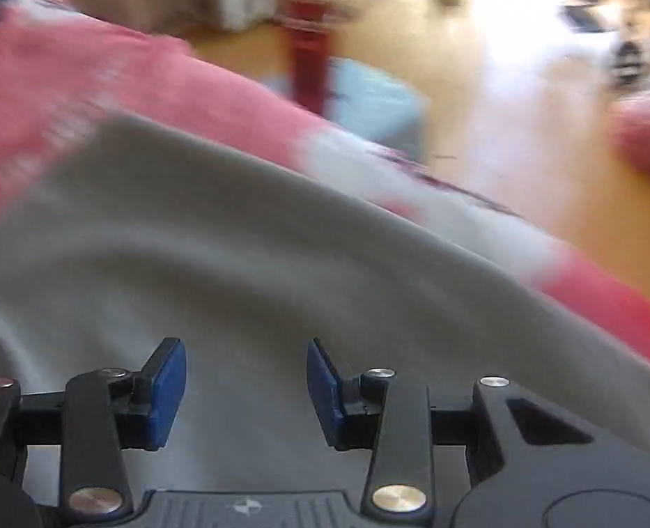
depth to pixel (250, 513) (centimeters) = 5.7
pixel (132, 95) ↔ pixel (250, 513) distance (centimeters) = 41.3
distance pixel (467, 213) to pixel (483, 400) (centimeters) = 25.0
depth reading for pixel (244, 385) (centimeters) = 23.3
pixel (276, 470) z-depth (centimeters) = 20.9
pixel (467, 213) distance to camera (centimeters) = 32.8
farther object (pixel (338, 177) | pixel (132, 95)) = pixel (132, 95)
lens-to-pixel (483, 400) distance (centimeters) = 9.2
